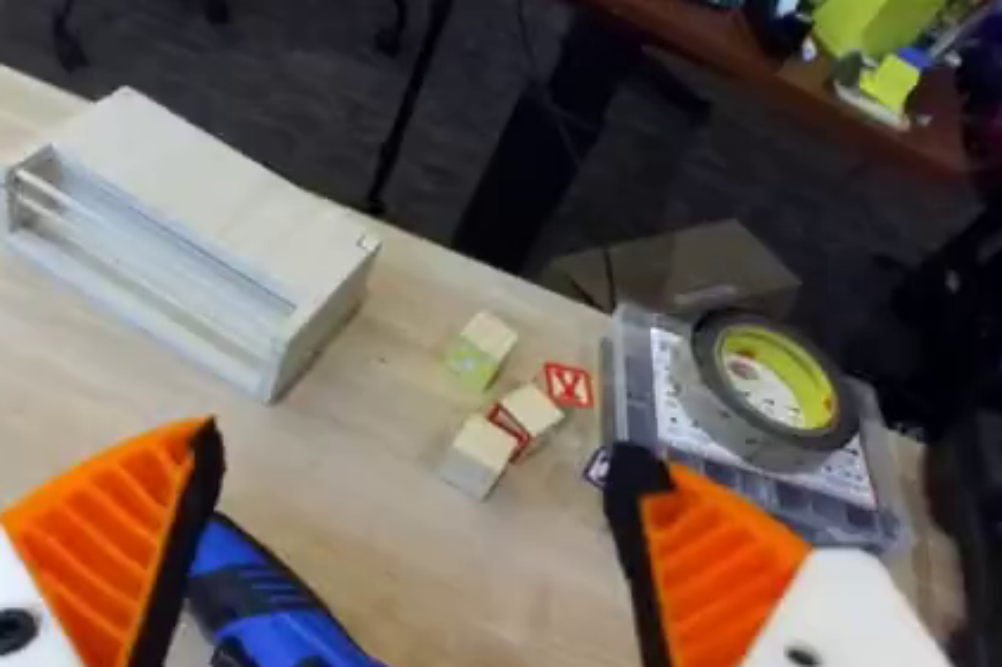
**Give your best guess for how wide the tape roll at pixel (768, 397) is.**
around 11 centimeters

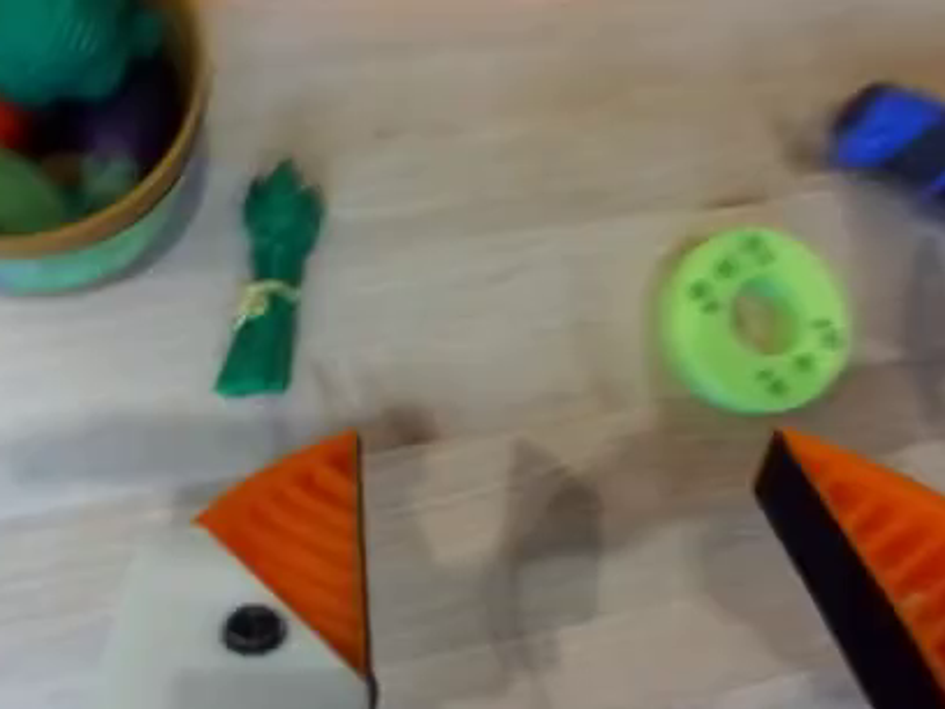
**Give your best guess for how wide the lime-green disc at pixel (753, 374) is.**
around 9 centimeters

